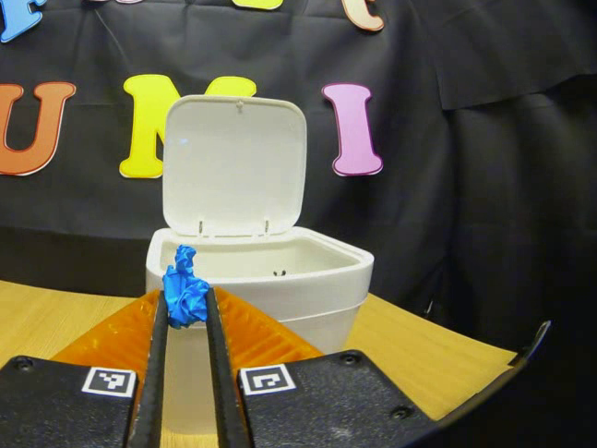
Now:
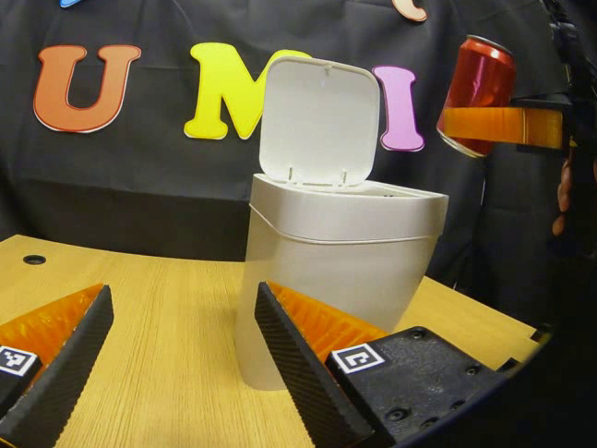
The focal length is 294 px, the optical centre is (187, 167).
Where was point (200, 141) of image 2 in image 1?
[137, 181]
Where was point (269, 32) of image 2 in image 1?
[208, 58]
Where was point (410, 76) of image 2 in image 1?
[364, 92]
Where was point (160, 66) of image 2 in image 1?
[94, 102]
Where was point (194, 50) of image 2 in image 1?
[127, 84]
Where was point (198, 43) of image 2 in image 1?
[132, 76]
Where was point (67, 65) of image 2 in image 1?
[5, 105]
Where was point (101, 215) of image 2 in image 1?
[44, 256]
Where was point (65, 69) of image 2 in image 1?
[3, 109]
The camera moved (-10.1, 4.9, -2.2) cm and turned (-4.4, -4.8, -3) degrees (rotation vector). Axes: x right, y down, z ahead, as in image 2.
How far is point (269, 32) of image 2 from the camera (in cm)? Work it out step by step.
Same point in image 1: (208, 58)
Lens distortion: too large to triangulate
Estimated depth ~ 77.5 cm
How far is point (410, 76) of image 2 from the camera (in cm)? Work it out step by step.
Same point in image 1: (364, 92)
Lens distortion: too large to triangulate
Estimated depth ~ 69.3 cm
